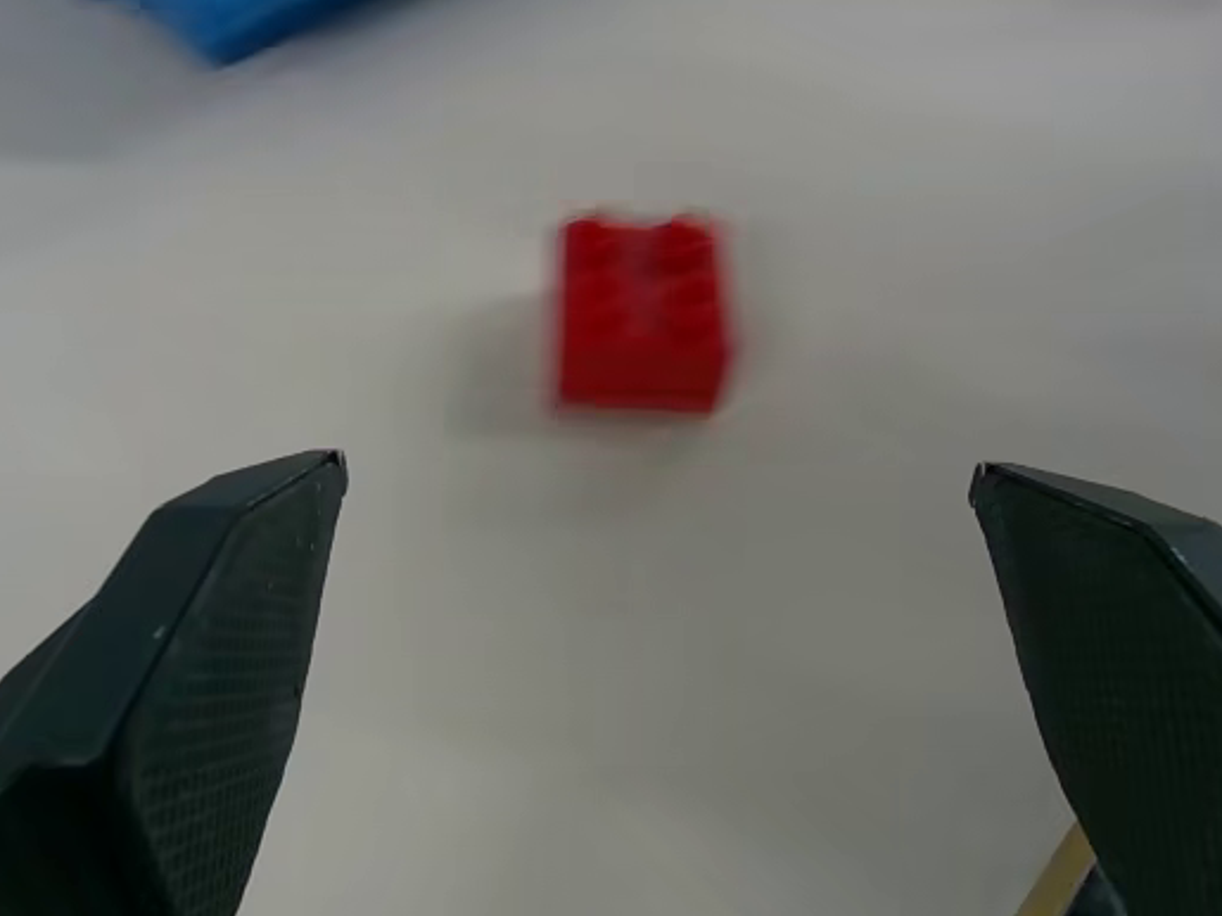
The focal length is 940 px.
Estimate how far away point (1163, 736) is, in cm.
6.9
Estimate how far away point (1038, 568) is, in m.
0.088
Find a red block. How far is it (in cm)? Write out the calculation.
Pixel: (646, 326)
Opposite edges: (644, 226), (644, 409)
Apparent size = 409 - 226 = 183 px
Real size ≈ 3.7 cm
Depth = focal length × real size / apparent size = 940 × 3.7 / 183 = 19.0 cm
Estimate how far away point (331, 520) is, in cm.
9.6
